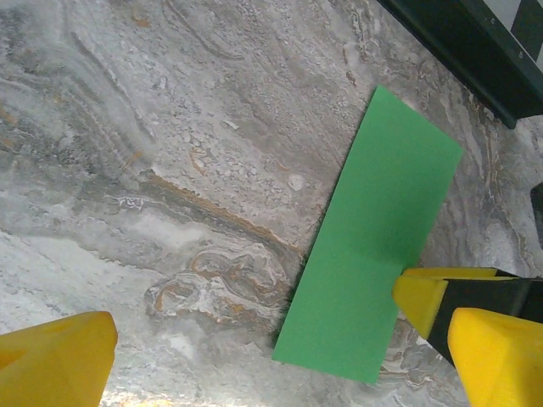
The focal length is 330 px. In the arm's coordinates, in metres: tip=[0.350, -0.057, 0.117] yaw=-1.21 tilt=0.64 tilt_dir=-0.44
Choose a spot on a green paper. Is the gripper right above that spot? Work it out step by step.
Green paper: at (402, 161)
Where the gripper would land: (194, 264)
Error right in the image ~ 0.155 m
Error up in the image ~ 0.062 m
Image right, in the arm's axes = (cos(yaw), sin(yaw)) = (cos(-1.21), sin(-1.21)) = (0.353, -0.936)
Image up, in the arm's axes = (-sin(yaw), cos(yaw)) = (0.936, 0.353)
Move = error right * image right + error up * image up = 0.155 * (0.353, -0.936) + 0.062 * (0.936, 0.353) = (0.113, -0.123) m
Goal = tip + move = (0.350, -0.057) + (0.113, -0.123) = (0.463, -0.180) m
Distance to move = sqrt(0.113**2 + (-0.123)**2) = 0.167 m
Lined up (within 0.02 m)? 0.167 >= 0.02, so no
